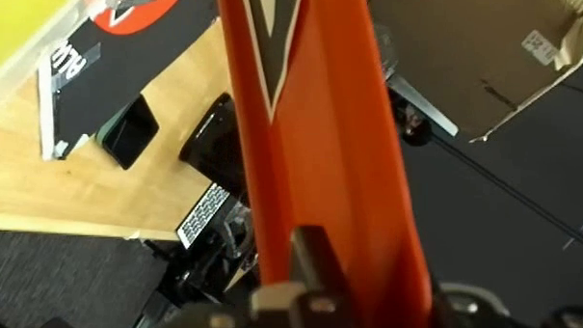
(1) Estimate how far from the lens the point at [566, 113] is. A rough figure will do.
Solution: approximately 4.3 meters
(2) Please tell me the depth of the point at [83, 115] as seen from the camera. A rough figure will do.
Solution: approximately 0.6 meters
(3) what is distance between the point at [357, 226] and the point at [484, 108]
A rough figure will do.
Solution: approximately 1.2 meters
(4) How far apart are the point at [83, 115] and the point at [545, 114] in real space, point to point? A rough figure will do.
Solution: approximately 4.1 meters
(5) So how far away from us is the point at [117, 296] in this picture? A rough figure will do.
Solution: approximately 4.9 meters
(6) Along the viewing direction, how far away is the point at [484, 108]? A rough figure will do.
Solution: approximately 1.3 meters
(7) The point at [130, 265] is how far from the camera? A rough figure will do.
Solution: approximately 4.7 meters
(8) Is the point at [357, 226] at less than 0.075 meters from the camera? (yes/no)
Solution: no
